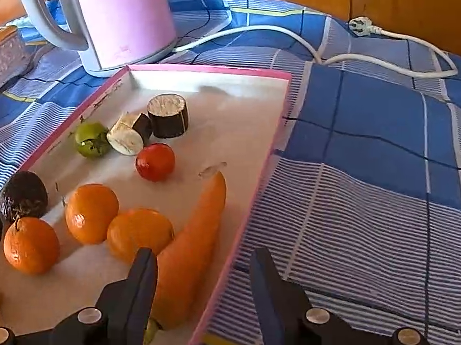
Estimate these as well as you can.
Starting your eye at the green tomato seen at (91, 135) in the image and moving it to the carrot, does your gaze move right or left? Answer in JSON.
Answer: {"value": "right"}
If a wiper moved leftward across the whole photo, which would it pass later, the green tomato seen at (91, 135) or the carrot? Answer in JSON.
Answer: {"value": "the green tomato"}
If rows were numbered upward starting from the bottom edge, which of the green tomato seen at (91, 135) or the carrot would be in a higher-numbered row? Answer in JSON.
Answer: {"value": "the green tomato"}
